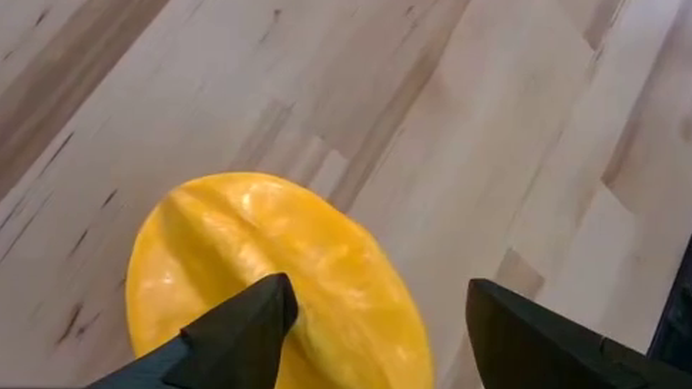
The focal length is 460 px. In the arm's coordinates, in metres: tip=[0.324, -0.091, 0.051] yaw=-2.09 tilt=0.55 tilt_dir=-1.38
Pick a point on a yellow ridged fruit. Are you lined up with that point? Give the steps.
Yellow ridged fruit: at (241, 225)
Going straight down, the gripper lands at: (331, 284)
Offset right in the picture ~ -0.025 m
Offset up in the picture ~ 0.018 m
Picture right, in the arm's axes = (cos(yaw), sin(yaw)) = (cos(-2.09), sin(-2.09)) = (-0.496, -0.868)
Picture up, in the arm's axes = (-sin(yaw), cos(yaw)) = (0.868, -0.496)
Move = offset right * picture right + offset up * picture up = -0.025 * (-0.496, -0.868) + 0.018 * (0.868, -0.496) = (0.028, 0.013) m
Goal = tip + move = (0.324, -0.091) + (0.028, 0.013) = (0.352, -0.078) m
Distance to move = sqrt(0.028**2 + 0.013**2) = 0.031 m
Lined up (within 0.02 m)? 0.031 >= 0.02, so no
